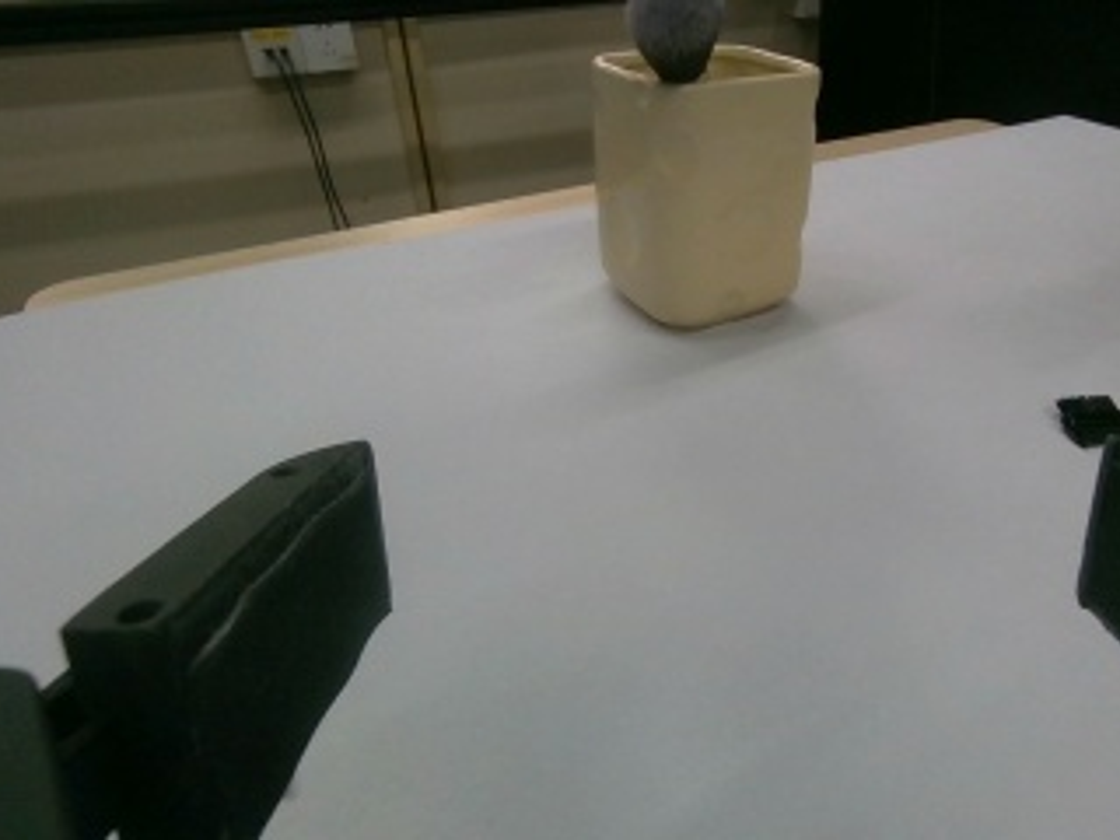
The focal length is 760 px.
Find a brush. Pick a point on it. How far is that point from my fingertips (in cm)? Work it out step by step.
Where the fingertips would meet: pixel (723, 470), depth ≈ 11.4 cm
Brush: pixel (670, 50), depth ≈ 27.0 cm
Forward = object depth - fingertip depth = 27.0 - 11.4 = 15.6 cm
Right of the fingertips ≈ -0.6 cm
Down from the fingertips ≈ -13.9 cm
Straight-line distance = √(forward² + right² + down²) = √(15.6² + (-0.6)² + (-13.9)²) = 20.9 cm
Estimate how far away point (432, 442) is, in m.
0.287
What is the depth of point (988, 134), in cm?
63.0
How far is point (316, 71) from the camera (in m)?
1.293
